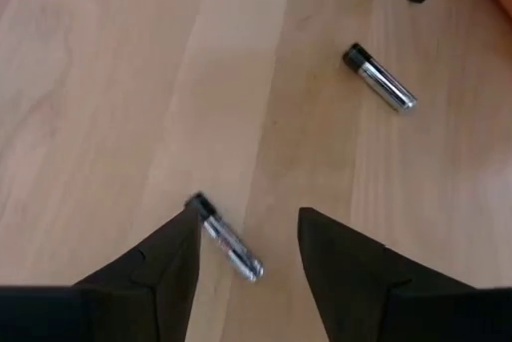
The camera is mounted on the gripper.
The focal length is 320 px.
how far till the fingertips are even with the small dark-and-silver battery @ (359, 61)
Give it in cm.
Approx. 7.6 cm
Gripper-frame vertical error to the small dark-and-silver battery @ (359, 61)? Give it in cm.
5.0 cm up
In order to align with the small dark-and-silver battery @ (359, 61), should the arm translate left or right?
Right
